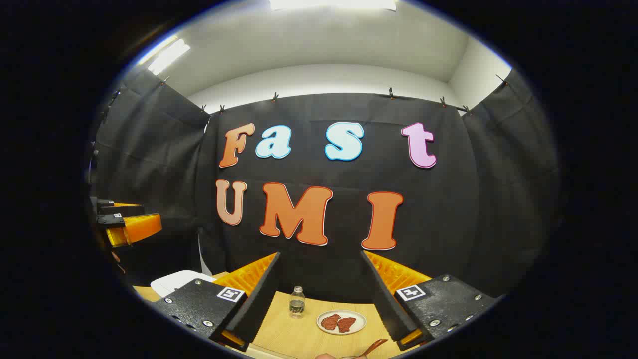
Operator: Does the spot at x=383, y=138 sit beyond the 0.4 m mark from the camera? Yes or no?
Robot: Yes
